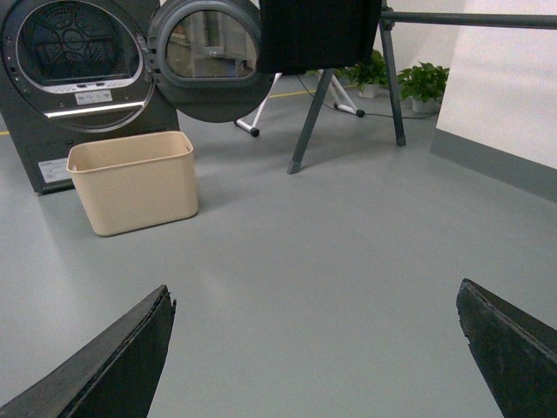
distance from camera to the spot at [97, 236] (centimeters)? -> About 108.4cm.
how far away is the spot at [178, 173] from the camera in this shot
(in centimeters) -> I'd say 108.5cm.
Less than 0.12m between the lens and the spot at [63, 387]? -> Yep
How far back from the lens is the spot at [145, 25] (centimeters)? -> It's 116.1cm away.
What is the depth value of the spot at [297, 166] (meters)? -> Maybe 1.470m.
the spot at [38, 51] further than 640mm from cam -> Yep
